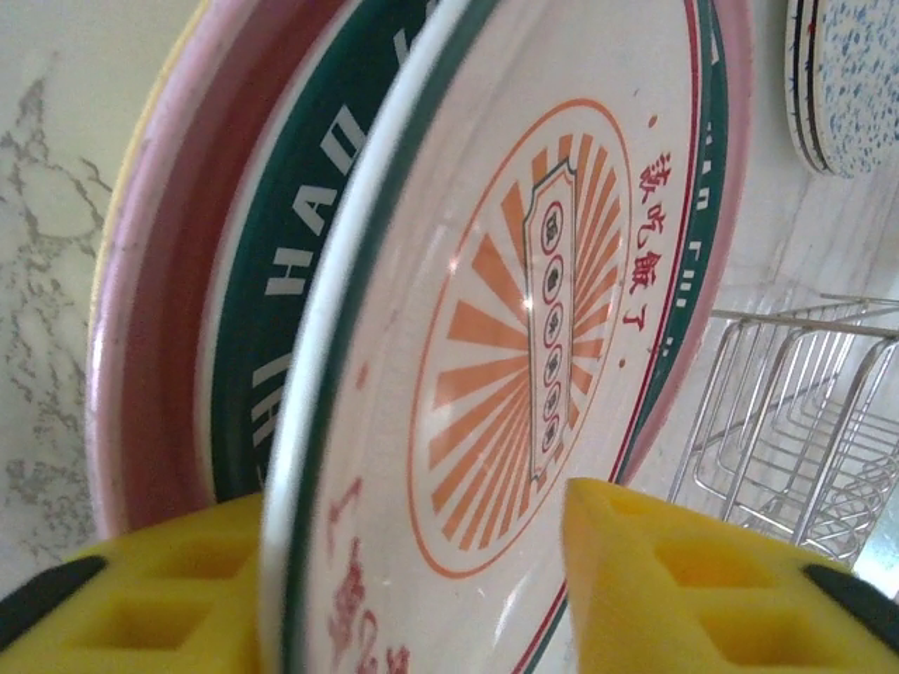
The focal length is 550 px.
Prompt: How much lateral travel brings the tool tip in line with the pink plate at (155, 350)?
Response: Left: 0.038 m

